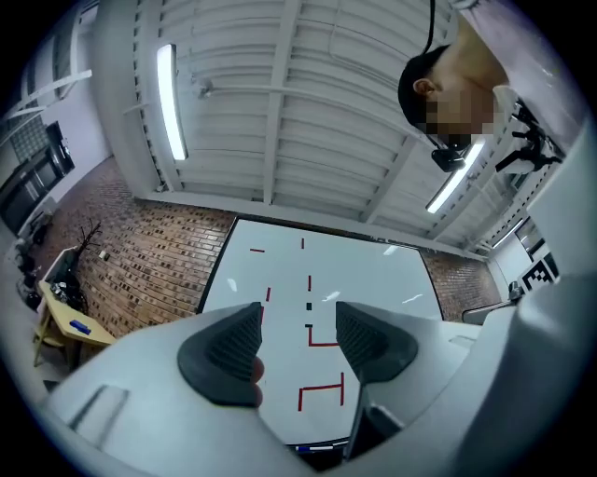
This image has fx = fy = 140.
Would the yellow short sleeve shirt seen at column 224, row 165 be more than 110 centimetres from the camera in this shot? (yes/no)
Yellow short sleeve shirt not found.
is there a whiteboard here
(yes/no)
Yes.
